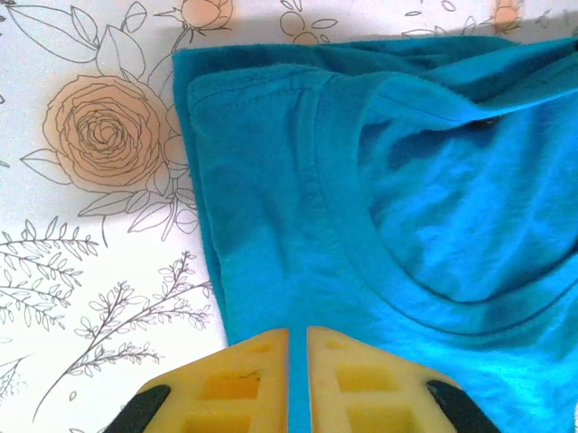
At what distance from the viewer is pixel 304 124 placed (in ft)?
0.382

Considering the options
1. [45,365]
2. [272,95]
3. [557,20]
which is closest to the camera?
[272,95]

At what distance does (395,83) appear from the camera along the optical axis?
0.116 meters

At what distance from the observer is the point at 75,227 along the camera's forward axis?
12.6 centimetres

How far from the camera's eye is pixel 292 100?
0.372 ft

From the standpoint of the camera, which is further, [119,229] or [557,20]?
[557,20]

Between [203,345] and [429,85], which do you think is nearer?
[429,85]

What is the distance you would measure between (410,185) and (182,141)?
0.299ft

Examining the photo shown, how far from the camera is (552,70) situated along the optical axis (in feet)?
0.485

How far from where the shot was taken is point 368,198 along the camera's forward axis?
137 millimetres

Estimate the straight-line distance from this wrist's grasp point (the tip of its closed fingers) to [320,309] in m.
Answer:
0.054

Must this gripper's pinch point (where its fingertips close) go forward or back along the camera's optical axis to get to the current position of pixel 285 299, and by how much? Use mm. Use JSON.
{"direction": "forward", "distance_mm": 49}

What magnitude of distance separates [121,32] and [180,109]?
0.031m

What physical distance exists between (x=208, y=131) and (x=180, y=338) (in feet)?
0.288

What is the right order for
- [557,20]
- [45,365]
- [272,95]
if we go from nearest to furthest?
[272,95] → [45,365] → [557,20]

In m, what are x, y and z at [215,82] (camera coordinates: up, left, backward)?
(0.042, 0.024, -0.108)

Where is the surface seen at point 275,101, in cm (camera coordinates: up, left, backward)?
(3.7, 0.5, -11.3)

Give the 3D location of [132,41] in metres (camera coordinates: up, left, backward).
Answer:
(0.060, 0.055, -0.120)

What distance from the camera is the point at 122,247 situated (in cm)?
13.2

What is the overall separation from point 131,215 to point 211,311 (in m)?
0.052

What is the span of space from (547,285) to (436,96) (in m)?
0.119

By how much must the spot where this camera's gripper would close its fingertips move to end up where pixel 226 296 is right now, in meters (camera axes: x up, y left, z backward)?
(0.005, 0.026, -0.036)

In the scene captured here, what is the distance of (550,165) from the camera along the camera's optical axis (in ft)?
0.528

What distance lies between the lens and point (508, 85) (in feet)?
0.496

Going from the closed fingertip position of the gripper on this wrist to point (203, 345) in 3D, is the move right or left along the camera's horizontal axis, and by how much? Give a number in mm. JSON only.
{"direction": "left", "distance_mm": 40}

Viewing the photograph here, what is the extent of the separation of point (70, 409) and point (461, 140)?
19.3cm

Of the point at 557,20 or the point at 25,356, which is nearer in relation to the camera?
the point at 25,356
